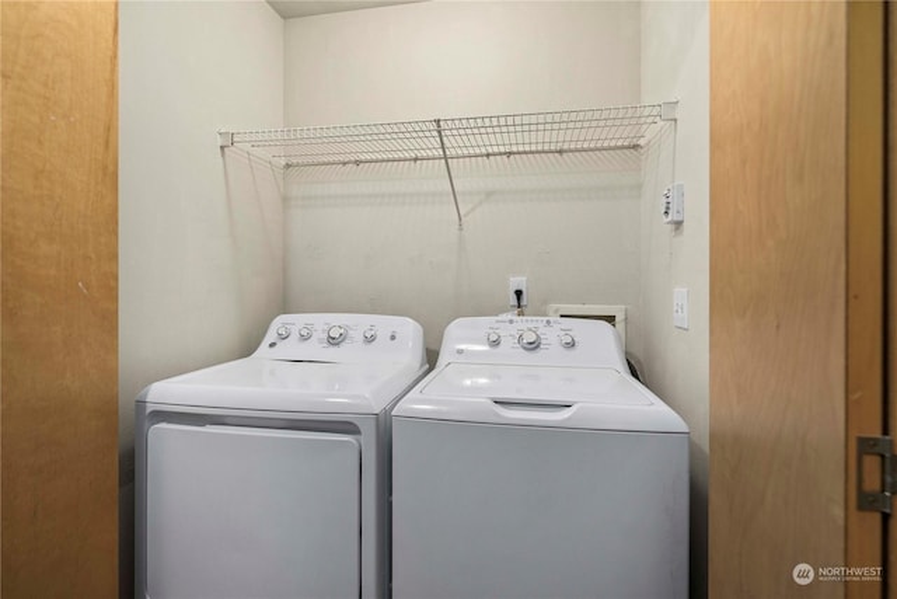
The distance from the camera to the wire shelf is one hundred seventy-nine centimetres.
From the lens, the spot at pixel x=388, y=213 is about one hundred eighty-nine centimetres away.
The camera sees the spot at pixel x=98, y=358 at a depth of one hundred five centimetres.
In the real scene, the wire shelf at x=454, y=136 and the spot at pixel x=170, y=324 are separated by one hundred sixteen centimetres, point to point.
As the crow flies, the spot at pixel x=388, y=213 to the spot at pixel x=548, y=90 is seventy-six centimetres.
